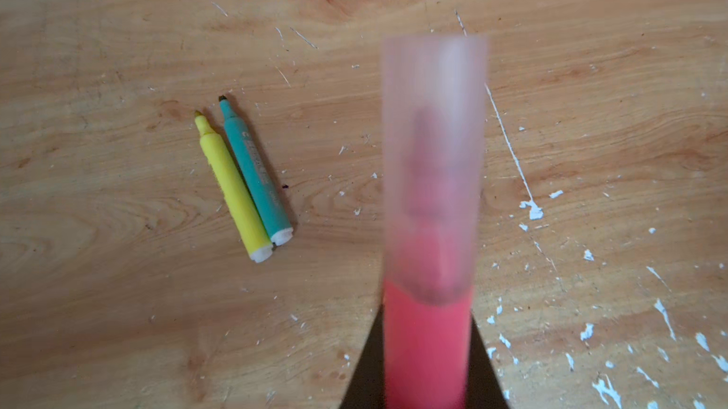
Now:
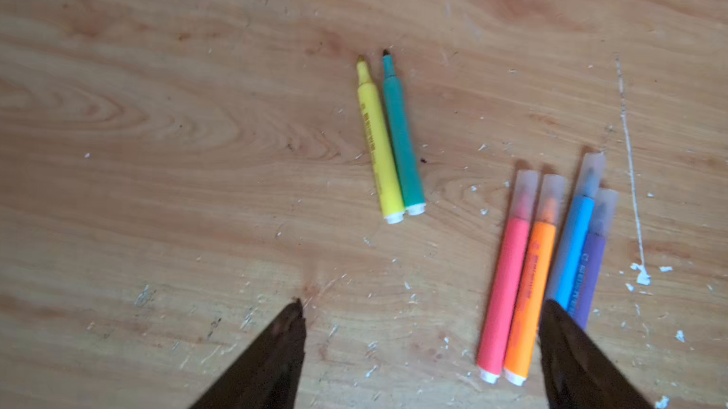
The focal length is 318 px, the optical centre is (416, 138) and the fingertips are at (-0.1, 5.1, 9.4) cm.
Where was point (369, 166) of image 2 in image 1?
[229, 214]
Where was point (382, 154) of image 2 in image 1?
[233, 197]
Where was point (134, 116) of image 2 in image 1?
out of view
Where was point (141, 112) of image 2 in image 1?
out of view
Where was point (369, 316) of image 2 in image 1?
[261, 363]
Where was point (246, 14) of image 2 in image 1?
[82, 117]
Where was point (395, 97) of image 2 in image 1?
[236, 136]
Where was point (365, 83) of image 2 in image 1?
[204, 135]
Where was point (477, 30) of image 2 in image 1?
[312, 41]
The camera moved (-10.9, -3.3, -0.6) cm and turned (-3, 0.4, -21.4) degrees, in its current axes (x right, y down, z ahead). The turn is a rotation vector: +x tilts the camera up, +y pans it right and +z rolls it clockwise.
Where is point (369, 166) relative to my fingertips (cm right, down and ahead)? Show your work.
Match in image 1: (229, 214)
Lens distortion: small
With the camera's turn undone = (229, 214) rotated by (3, -0.4, 21.4) degrees = (215, 124)
Parallax in x = 215 - 369 = -154 px
Pixels from centre = 215 - 416 = -201 px
Depth = (focal length * move right - pixels from centre * move ahead) / parallax = (318 * (-10.9) - (-201) * (-0.6)) / (-154) = (-3466.2 - 120.6) / (-154) = -3586.8 / (-154) = 23.3 cm
Right of the camera: about -3.5 cm
Down from the camera: about 1.9 cm
From the fingertips = (right, down, depth) - fingertips = (-3.5, 1.9, 23.3) - (-0.1, 5.1, 9.4) = (-3.4, -3.2, 13.9) cm
Between the fingers? no
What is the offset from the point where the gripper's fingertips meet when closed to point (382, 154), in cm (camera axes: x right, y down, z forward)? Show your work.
Match in image 1: (233, 197)
Lens distortion: small
With the camera's turn undone = (233, 197) rotated by (3, -0.4, 21.4) degrees = (225, 109)
Parallax in x = 225 - 382 = -157 px
Pixels from centre = 225 - 416 = -191 px
Depth = (focal length * move right - pixels from centre * move ahead) / parallax = (318 * (-10.9) - (-191) * (-0.6)) / (-157) = (-3466.2 - 114.6) / (-157) = -3580.8 / (-157) = 22.8 cm
Right of the camera: about -2.4 cm
Down from the camera: about 1.0 cm
From the fingertips = (right, down, depth) - fingertips = (-2.4, 1.0, 22.8) - (-0.1, 5.1, 9.4) = (-2.3, -4.1, 13.4) cm
Between the fingers? no
